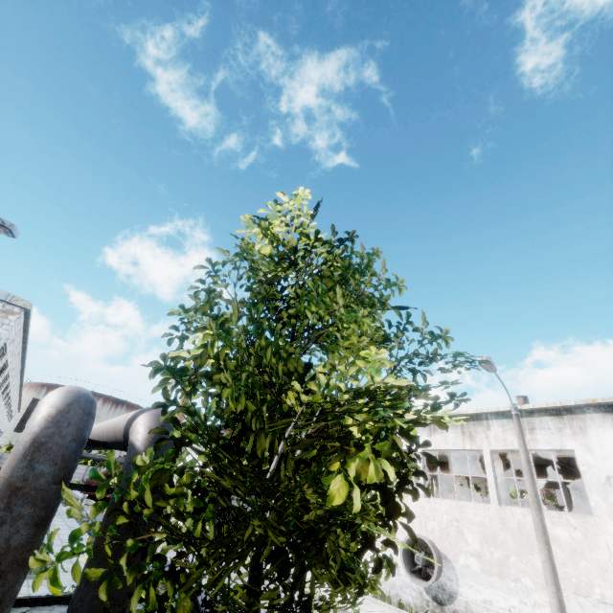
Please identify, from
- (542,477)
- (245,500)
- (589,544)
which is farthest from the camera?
(542,477)

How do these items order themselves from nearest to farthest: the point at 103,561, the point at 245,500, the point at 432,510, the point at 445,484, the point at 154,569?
the point at 245,500, the point at 154,569, the point at 103,561, the point at 432,510, the point at 445,484

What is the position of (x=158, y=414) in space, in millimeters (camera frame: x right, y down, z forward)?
(-1967, 1432, 4074)

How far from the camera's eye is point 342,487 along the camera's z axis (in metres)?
2.07

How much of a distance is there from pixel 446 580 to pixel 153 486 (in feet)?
67.7

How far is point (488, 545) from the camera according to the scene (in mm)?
15109

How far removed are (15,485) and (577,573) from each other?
19.3 meters

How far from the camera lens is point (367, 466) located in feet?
8.12

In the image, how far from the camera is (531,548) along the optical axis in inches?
549

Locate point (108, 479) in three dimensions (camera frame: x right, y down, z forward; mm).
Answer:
(-26155, 22862, 40531)

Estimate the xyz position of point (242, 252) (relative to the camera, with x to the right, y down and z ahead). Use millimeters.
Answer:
(-760, -646, 3656)

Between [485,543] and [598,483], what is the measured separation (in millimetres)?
5924

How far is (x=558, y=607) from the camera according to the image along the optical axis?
31.5 ft

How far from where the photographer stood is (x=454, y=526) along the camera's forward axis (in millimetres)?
16531

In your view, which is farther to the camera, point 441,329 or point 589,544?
point 589,544

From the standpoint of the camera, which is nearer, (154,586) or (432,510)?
(154,586)

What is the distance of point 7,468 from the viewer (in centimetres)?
281

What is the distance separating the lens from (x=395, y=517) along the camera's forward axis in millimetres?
2754

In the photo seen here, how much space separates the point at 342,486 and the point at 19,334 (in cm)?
2469

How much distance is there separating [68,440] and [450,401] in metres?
3.60

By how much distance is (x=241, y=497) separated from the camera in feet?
5.09

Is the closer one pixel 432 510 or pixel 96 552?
pixel 96 552

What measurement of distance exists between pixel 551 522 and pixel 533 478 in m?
4.77
